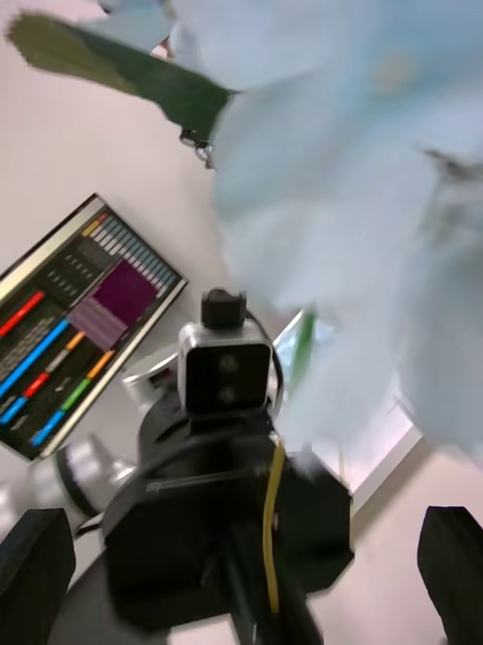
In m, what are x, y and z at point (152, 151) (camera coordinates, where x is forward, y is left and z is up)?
(2.006, 0.427, 0.876)

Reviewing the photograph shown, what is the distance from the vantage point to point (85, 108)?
6.221 feet

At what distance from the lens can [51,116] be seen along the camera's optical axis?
73.33 inches

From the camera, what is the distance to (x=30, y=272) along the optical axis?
1.717 meters

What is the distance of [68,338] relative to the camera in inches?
68.33

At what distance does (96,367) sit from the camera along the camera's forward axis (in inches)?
69.70

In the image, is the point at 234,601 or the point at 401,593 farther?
the point at 401,593

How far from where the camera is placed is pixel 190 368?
182mm

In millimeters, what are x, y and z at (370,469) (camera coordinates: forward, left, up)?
(451, -154, -166)

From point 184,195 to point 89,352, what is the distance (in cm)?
94.6

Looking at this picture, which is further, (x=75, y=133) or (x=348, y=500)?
(x=75, y=133)

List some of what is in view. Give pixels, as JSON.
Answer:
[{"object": "blue bloom", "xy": [341, 170]}]

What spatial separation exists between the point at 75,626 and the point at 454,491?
7.681ft

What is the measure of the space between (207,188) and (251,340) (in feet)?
6.767

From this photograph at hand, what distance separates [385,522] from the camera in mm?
435

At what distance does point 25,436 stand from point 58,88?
1.594 metres

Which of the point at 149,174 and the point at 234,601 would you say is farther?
the point at 149,174

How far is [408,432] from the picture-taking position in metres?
0.450
